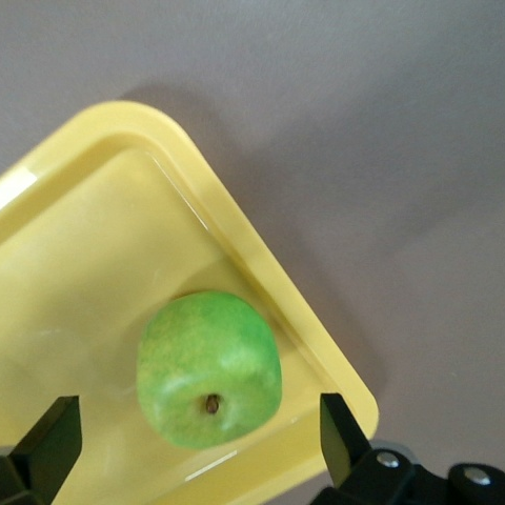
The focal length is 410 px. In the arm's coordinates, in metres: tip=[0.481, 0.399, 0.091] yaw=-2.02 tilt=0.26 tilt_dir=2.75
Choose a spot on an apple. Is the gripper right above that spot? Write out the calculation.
Apple: at (209, 368)
Where the gripper would land: (202, 360)
Gap right in the image: about 0.004 m
Gap up in the image: about -0.005 m
Image right, in the arm's axes = (cos(yaw), sin(yaw)) = (cos(-2.02), sin(-2.02)) = (-0.434, -0.901)
Image up, in the arm's axes = (-sin(yaw), cos(yaw)) = (0.901, -0.434)
Move = gap right * image right + gap up * image up = 0.004 * (-0.434, -0.901) + (-0.005) * (0.901, -0.434) = (-0.006, -0.001) m
Goal = tip + move = (0.481, 0.399) + (-0.006, -0.001) = (0.475, 0.398) m
Distance to move = sqrt((-0.006)^2 + (-0.001)^2) = 0.006 m
Lined up (within 0.02 m)? 0.006 < 0.02, so yes
